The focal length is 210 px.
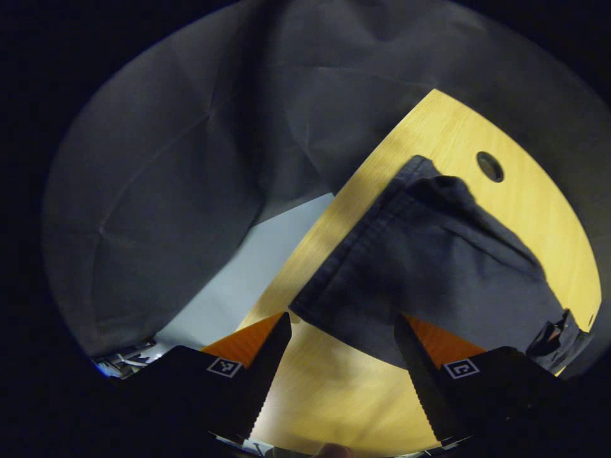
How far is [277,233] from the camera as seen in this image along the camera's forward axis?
0.840 meters

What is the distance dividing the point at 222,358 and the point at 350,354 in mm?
125

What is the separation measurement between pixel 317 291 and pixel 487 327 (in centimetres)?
19.9

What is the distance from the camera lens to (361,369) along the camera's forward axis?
14.3cm

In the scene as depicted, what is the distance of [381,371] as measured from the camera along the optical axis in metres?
0.139

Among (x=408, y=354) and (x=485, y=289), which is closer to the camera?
(x=408, y=354)

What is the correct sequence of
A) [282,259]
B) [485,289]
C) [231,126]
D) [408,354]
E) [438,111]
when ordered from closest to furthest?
1. [408,354]
2. [485,289]
3. [438,111]
4. [231,126]
5. [282,259]

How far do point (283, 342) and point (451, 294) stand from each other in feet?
0.525

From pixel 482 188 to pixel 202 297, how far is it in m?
1.065

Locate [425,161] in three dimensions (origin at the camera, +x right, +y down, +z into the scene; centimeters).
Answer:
(13.0, -8.8, 18.7)

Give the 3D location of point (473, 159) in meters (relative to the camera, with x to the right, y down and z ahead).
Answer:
(0.225, -0.115, 0.194)

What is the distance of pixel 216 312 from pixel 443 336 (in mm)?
962

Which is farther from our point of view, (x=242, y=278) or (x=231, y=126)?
(x=242, y=278)

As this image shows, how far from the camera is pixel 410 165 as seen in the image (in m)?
0.190

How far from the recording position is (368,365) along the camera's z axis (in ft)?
0.470

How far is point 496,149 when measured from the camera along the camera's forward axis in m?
0.196

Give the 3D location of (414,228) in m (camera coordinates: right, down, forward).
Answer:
(0.104, -0.001, 0.175)

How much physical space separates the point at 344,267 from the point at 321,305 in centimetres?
4.3

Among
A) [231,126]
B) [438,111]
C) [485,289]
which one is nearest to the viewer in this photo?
[485,289]

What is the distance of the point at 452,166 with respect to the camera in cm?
19.4

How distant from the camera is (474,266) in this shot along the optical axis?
0.496 feet

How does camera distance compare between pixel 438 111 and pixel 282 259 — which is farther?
pixel 282 259

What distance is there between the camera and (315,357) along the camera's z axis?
15.2 centimetres
